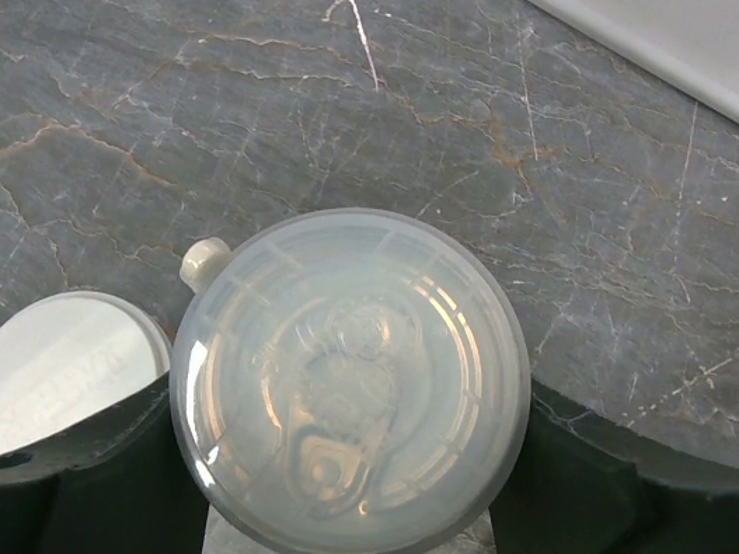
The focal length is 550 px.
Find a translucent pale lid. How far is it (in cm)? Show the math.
Pixel: (348, 383)
Opposite edges: (170, 387), (530, 387)
Apparent size = 530 - 170 = 360 px
Real size ≈ 6.6 cm
Depth = focal length × real size / apparent size = 550 × 6.6 / 360 = 10.1 cm
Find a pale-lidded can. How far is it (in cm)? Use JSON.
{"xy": [62, 370], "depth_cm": 17.0}
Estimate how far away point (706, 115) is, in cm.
27.4
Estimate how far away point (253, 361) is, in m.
0.099
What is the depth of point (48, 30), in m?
0.303
